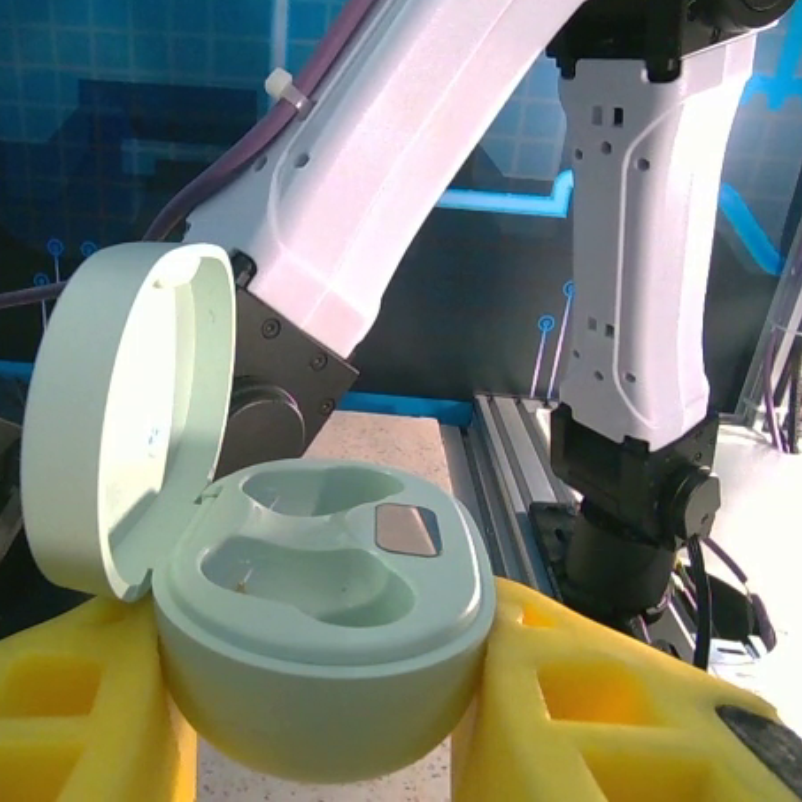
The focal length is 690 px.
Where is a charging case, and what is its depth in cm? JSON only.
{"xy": [323, 590], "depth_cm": 7.9}
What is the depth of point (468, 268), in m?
0.697
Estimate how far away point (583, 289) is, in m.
0.350
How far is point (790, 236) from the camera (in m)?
0.656
